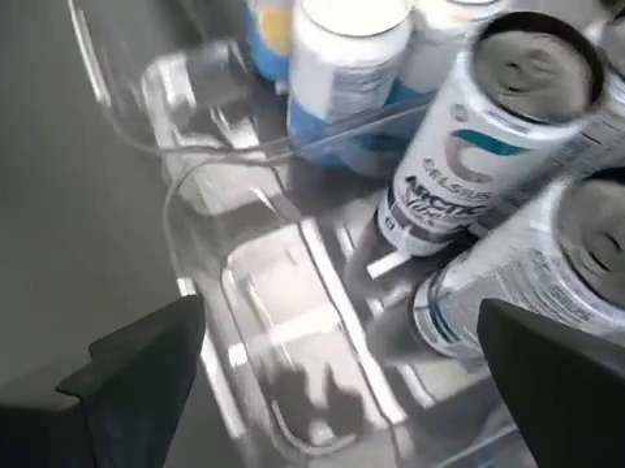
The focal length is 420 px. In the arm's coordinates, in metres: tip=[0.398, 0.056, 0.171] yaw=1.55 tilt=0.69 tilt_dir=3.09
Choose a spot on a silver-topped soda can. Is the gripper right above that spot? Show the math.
Silver-topped soda can: at (518, 95)
Spot straight below the gripper: (309, 353)
Gap right in the picture ≈ 0.074 m
Gap up in the picture ≈ 0.087 m
Picture right, in the arm's axes = (cos(yaw), sin(yaw)) = (cos(1.55), sin(1.55)) = (0.021, 1.000)
Picture up, in the arm's axes = (-sin(yaw), cos(yaw)) = (-1.000, 0.021)
Move = gap right × picture right + gap up × picture up = 0.074 × (0.021, 1.000) + 0.087 × (-1.000, 0.021) = (-0.085, 0.076) m
Goal = tip + move = (0.398, 0.056) + (-0.085, 0.076) = (0.313, 0.132) m
Length of the move = √((-0.085)² + 0.076²) = 0.114 m
Lined up (within 0.02 m)? 0.114 ≥ 0.02, so no
